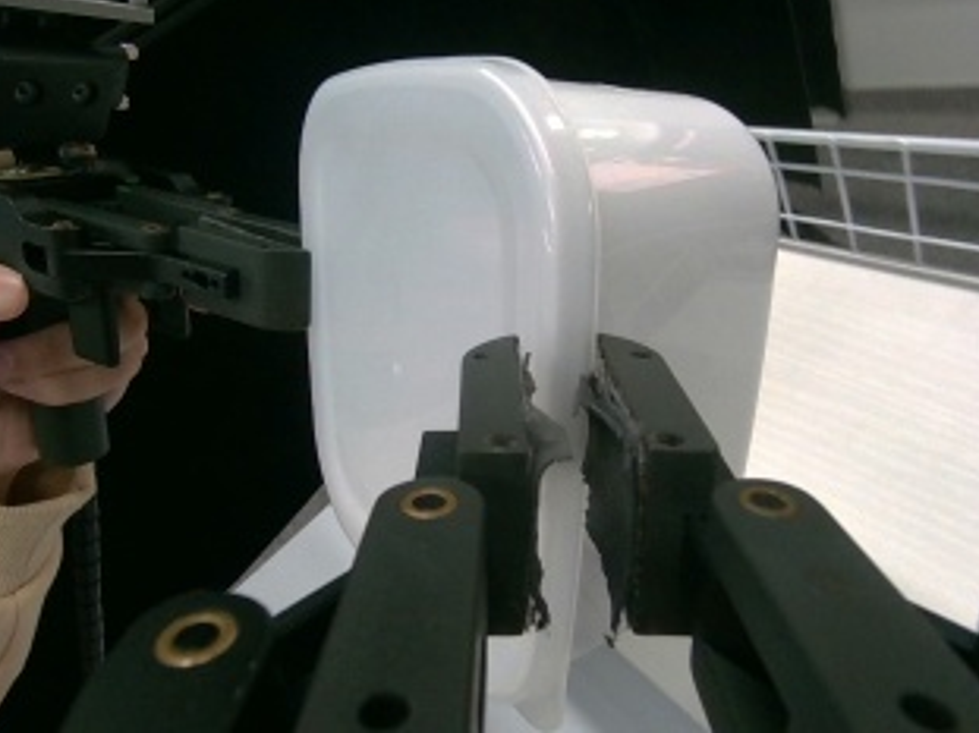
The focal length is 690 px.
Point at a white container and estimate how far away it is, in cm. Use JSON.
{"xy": [549, 212], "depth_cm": 10.9}
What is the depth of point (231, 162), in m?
0.944
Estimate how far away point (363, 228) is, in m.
0.186
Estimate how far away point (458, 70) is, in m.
0.134
